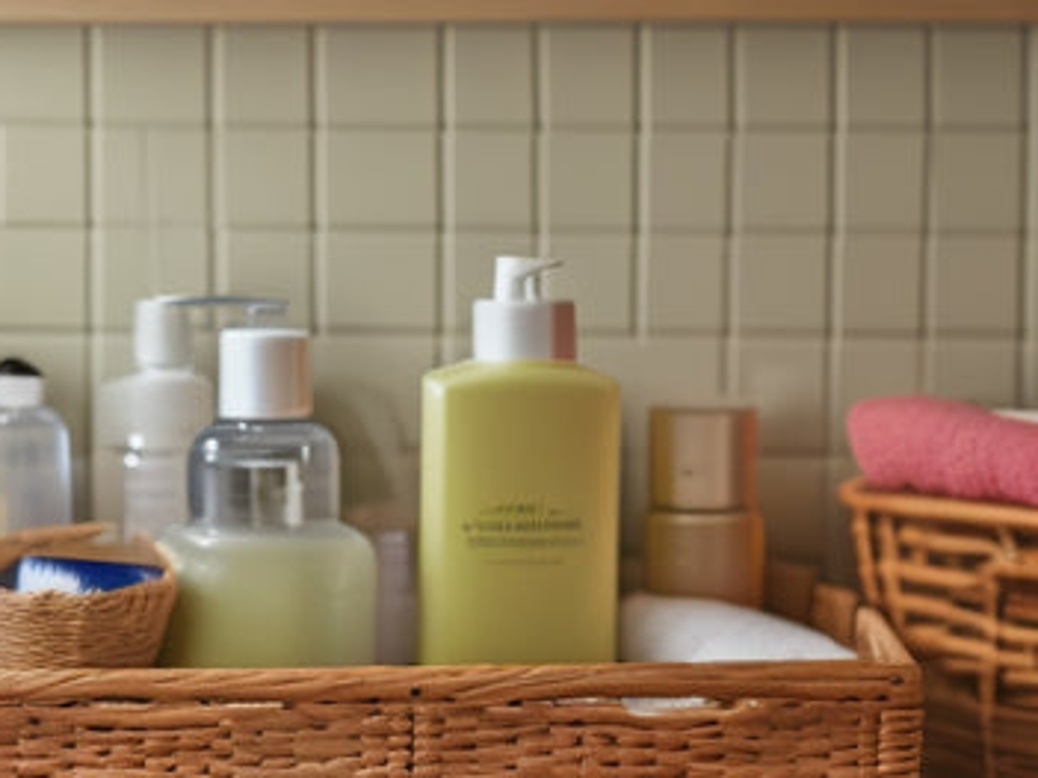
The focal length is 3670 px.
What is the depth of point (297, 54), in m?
1.66
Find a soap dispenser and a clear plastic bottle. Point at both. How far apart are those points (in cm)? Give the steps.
Soap dispenser: pixel (519, 489), depth ≈ 146.4 cm
Clear plastic bottle: pixel (267, 525), depth ≈ 146.1 cm
Difference across the image ≈ 10.1 cm
Depth difference = 146.4 - 146.1 = 0.3 cm
Total distance = sqrt(difference across the image^2 + depth difference^2) = sqrt(10.1^2 + 0.3^2) = 10.1 cm
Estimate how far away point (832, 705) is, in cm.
138.3
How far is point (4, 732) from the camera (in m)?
1.38
